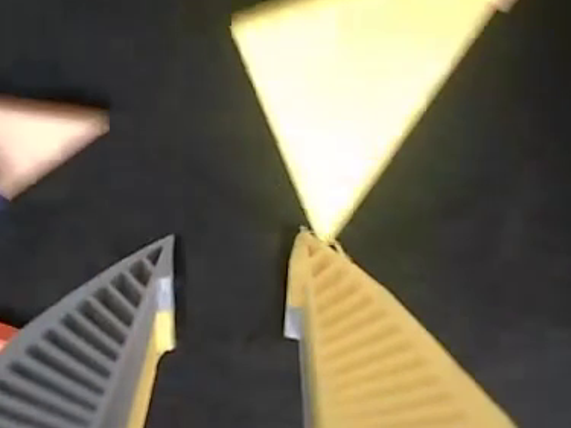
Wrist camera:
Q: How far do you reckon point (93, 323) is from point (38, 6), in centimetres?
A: 8.4 centimetres
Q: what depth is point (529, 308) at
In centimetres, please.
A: 22.4 centimetres
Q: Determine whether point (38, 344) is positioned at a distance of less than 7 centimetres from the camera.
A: No
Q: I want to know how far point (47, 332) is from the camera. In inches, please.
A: 3.9 inches
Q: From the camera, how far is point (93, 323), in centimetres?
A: 10.8 centimetres
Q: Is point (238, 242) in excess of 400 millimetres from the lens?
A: No
